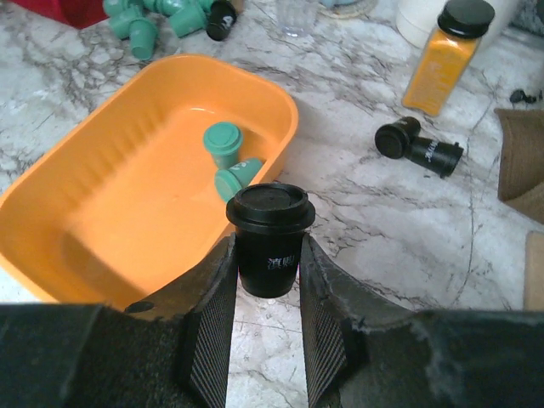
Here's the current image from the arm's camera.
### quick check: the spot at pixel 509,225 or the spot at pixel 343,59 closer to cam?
the spot at pixel 509,225

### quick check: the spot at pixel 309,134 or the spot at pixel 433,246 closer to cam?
the spot at pixel 433,246

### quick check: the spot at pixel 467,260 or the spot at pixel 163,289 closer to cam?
the spot at pixel 163,289

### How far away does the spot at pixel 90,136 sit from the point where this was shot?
about 29.1 centimeters

